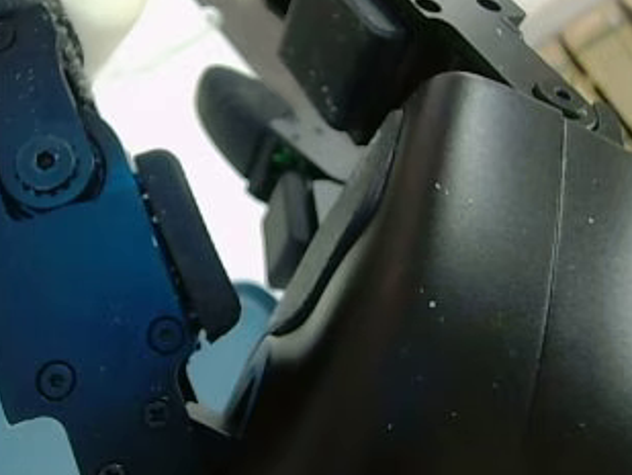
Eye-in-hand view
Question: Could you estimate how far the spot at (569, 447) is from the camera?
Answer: ~60 millimetres.

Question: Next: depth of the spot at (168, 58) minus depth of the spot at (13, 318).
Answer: ~416 millimetres.

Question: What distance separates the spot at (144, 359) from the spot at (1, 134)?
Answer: ~31 millimetres.

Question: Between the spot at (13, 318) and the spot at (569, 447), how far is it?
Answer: ~60 millimetres.

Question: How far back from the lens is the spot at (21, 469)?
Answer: ~232 millimetres.

